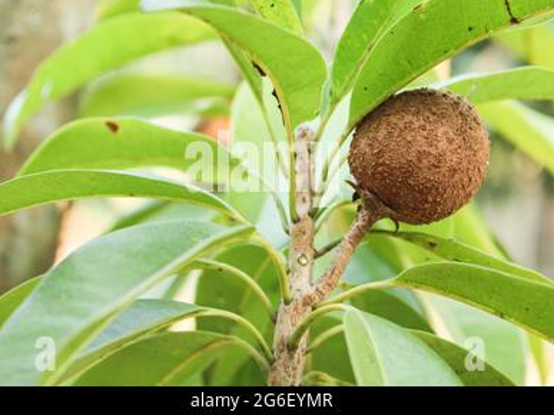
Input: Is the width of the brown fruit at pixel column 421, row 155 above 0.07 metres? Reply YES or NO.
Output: NO.
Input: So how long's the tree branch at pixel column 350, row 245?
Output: 0.048 metres.
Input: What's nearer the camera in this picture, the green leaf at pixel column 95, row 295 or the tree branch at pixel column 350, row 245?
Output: The green leaf.
